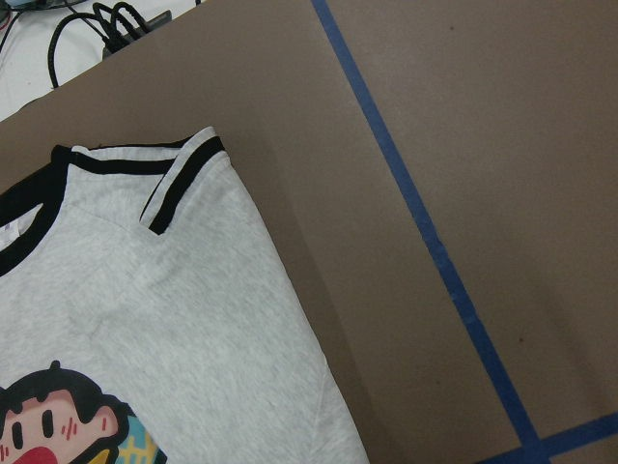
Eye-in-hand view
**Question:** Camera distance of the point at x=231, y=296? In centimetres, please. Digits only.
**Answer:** 30.7

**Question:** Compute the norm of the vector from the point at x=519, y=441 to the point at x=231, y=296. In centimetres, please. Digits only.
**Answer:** 19.6

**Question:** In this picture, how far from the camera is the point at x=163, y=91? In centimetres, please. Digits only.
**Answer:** 37.6

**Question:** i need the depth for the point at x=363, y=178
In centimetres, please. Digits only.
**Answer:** 31.2

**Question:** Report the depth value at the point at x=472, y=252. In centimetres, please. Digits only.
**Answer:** 28.1

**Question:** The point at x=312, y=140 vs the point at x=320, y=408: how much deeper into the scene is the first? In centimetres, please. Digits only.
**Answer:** 5.8

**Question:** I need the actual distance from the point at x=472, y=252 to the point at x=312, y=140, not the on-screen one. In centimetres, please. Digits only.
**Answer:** 13.7

